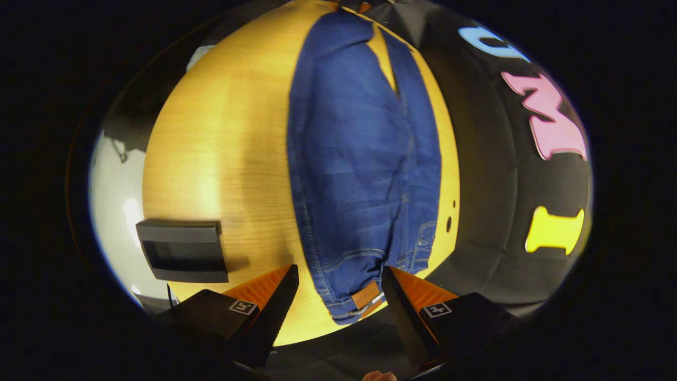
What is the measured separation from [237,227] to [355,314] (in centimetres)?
17.1

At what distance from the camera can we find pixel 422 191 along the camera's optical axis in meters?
0.276

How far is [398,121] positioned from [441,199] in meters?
0.276

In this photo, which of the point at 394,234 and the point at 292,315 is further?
the point at 394,234

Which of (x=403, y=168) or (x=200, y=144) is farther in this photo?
(x=403, y=168)

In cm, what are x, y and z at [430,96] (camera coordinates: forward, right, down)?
(40.8, 30.0, -36.7)

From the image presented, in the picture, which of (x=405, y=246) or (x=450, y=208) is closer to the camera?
(x=405, y=246)

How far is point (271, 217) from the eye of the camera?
0.422 ft

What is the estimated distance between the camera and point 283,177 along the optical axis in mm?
135

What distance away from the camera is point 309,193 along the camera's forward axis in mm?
141

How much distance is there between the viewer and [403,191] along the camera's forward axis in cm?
21.6

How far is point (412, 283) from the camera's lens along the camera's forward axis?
9.5 cm

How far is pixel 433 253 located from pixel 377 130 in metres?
0.373

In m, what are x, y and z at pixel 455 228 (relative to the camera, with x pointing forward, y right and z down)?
(0.493, 0.415, 0.137)

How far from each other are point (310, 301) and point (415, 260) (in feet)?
0.728

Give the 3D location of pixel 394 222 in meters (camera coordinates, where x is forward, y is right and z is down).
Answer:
(0.194, 0.066, 0.038)

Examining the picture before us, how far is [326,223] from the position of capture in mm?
149

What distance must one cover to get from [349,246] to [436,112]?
1.724ft

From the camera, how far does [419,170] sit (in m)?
0.264

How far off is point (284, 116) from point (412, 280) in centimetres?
18.7

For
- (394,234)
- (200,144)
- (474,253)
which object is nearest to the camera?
(200,144)

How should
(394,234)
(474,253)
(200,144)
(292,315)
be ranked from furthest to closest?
1. (474,253)
2. (394,234)
3. (292,315)
4. (200,144)

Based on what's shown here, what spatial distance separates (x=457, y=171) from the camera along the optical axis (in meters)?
0.495
